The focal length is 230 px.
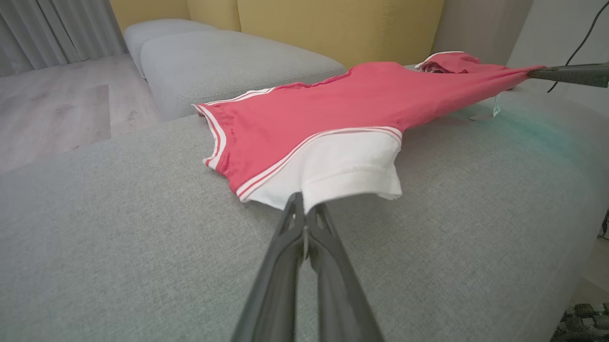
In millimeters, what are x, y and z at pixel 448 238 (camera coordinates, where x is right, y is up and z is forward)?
(121, -48, 192)

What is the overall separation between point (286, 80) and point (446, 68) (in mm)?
389

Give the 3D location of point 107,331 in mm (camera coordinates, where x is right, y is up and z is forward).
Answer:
(-119, -91, 134)

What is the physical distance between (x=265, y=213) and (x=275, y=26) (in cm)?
120.4

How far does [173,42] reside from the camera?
39.57 inches

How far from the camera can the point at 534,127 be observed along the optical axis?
339 millimetres

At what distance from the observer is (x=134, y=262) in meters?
0.166

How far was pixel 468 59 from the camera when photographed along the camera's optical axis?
47.8cm

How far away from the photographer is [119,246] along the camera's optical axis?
17.7 cm

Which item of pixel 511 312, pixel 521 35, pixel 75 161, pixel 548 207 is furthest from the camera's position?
pixel 521 35

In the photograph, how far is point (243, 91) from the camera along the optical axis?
590mm

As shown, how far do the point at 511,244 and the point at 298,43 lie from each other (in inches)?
42.32

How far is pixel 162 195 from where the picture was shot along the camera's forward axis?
0.709ft

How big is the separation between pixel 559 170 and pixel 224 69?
71.8 centimetres

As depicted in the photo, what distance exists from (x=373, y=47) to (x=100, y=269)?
0.847m

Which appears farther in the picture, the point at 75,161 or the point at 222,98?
the point at 222,98

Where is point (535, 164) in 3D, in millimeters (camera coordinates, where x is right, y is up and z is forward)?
(283, 21, 273)

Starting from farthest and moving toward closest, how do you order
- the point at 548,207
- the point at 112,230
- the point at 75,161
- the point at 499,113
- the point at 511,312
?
the point at 499,113
the point at 75,161
the point at 548,207
the point at 112,230
the point at 511,312

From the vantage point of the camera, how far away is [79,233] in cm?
18.6

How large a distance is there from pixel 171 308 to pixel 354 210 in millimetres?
153

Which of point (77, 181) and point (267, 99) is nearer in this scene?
point (77, 181)

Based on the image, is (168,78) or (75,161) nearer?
(75,161)

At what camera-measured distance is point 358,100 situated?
1.119 feet
